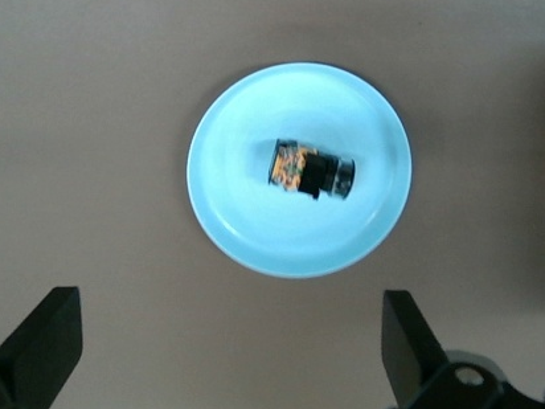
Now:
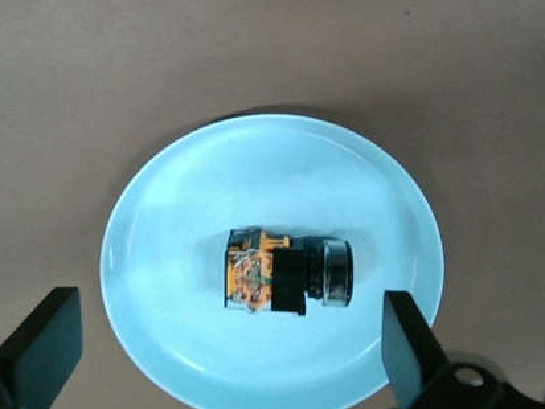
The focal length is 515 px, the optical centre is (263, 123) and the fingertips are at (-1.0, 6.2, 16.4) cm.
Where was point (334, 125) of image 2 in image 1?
[362, 80]
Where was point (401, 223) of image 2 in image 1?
[387, 156]
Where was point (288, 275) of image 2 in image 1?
[313, 171]
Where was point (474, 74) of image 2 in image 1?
[452, 69]
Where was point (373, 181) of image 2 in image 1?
[375, 125]
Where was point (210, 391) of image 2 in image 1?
[242, 248]
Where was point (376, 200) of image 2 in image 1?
[374, 138]
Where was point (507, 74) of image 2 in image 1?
[473, 74]
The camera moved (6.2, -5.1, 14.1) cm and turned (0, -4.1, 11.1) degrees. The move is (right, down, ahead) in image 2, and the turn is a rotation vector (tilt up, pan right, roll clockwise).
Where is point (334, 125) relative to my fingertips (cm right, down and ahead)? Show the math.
Same point in image 1: (362, 80)
Lens distortion: small
With the camera's turn undone = (362, 80) rotated by (0, 4.1, -11.1) degrees = (390, 57)
Parallax in y = 57 - 125 = -68 px
Pixels from centre = 57 - 123 = -66 px
Depth = (focal length · move down - pixels from centre · move ahead) / parallax = (515 · (-5.1) - (-66) · 14.1) / (-68) = (-2626.5 - (-930.6)) / (-68) = -1695.9 / (-68) = 24.9 cm
Right of the camera = (x - centre x) · depth / focal length = (334 - 263) · 24.9 / 515 = 3.4 cm
Down from the camera = (y - centre y) · depth / focal length = (125 - 123) · 24.9 / 515 = 0.1 cm
Offset = (right, down, depth) - fingertips = (3.4, 0.1, 24.9) - (-1.0, 6.2, 16.4) = (4.4, -6.1, 8.5) cm
Between the fingers? no
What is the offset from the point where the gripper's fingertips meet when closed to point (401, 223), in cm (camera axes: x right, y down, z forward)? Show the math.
Same point in image 1: (387, 156)
Lens distortion: small
With the camera's turn undone = (387, 156) rotated by (0, 4.1, -11.1) degrees = (431, 128)
Parallax in y = 128 - 223 = -95 px
Pixels from centre = 128 - 123 = 5 px
Depth = (focal length · move down - pixels from centre · move ahead) / parallax = (515 · (-5.1) - 5 · 14.1) / (-95) = (-2626.5 - 70.5) / (-95) = -2697 / (-95) = 28.4 cm
Right of the camera = (x - centre x) · depth / focal length = (401 - 263) · 28.4 / 515 = 7.6 cm
Down from the camera = (y - centre y) · depth / focal length = (223 - 123) · 28.4 / 515 = 5.5 cm
Offset = (right, down, depth) - fingertips = (7.6, 5.5, 28.4) - (-1.0, 6.2, 16.4) = (8.6, -0.7, 12.0) cm
Between the fingers? no
